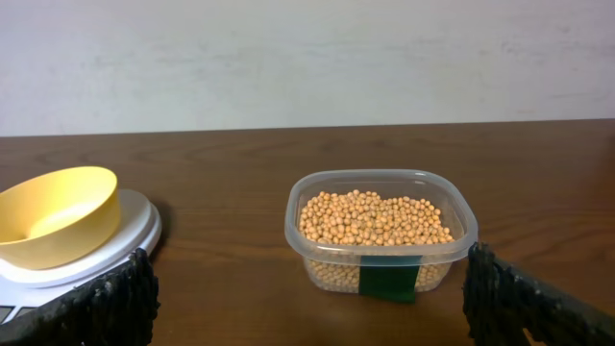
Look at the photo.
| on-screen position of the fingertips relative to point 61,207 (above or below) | below |
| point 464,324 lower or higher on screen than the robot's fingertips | lower |
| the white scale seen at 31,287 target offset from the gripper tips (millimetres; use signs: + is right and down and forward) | -243, +136, +132 |
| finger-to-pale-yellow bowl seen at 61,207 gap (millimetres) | 357 |
